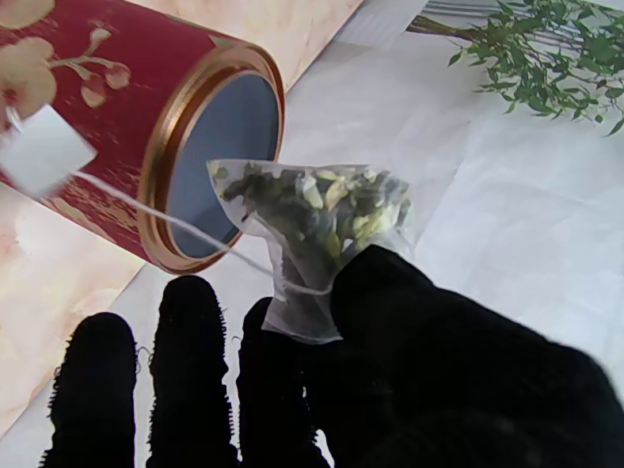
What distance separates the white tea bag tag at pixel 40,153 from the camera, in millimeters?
Maybe 156 millimeters.

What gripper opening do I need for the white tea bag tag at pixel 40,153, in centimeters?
Probably around 2.5 centimeters.

